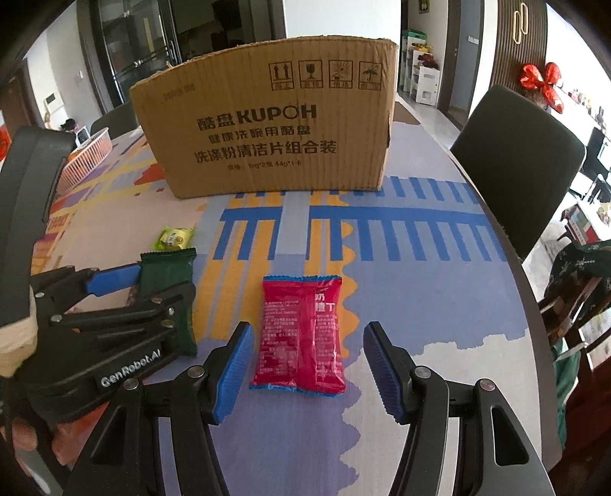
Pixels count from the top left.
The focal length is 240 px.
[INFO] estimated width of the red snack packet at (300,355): 0.05 metres
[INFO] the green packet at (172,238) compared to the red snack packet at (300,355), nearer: the red snack packet
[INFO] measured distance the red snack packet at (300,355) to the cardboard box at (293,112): 0.17 metres
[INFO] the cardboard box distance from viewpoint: 0.16 metres
